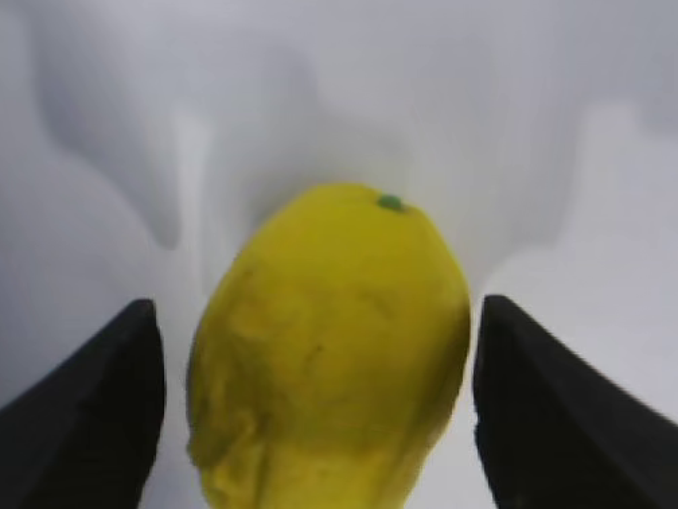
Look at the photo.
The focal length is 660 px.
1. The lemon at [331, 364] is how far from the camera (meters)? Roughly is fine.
The distance from the camera to the lemon at [331, 364] is 0.10 m.
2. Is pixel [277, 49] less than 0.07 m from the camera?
no
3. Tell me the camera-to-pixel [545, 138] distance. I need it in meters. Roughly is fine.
In camera coordinates, pixel [545, 138] has a depth of 0.13 m.
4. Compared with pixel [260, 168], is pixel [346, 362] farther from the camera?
no
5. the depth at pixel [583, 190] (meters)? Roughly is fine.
Seen from the camera, pixel [583, 190] lies at a depth of 0.13 m.
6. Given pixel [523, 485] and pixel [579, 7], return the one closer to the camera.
Looking at pixel [523, 485] and pixel [579, 7], the camera sits closer to pixel [523, 485].
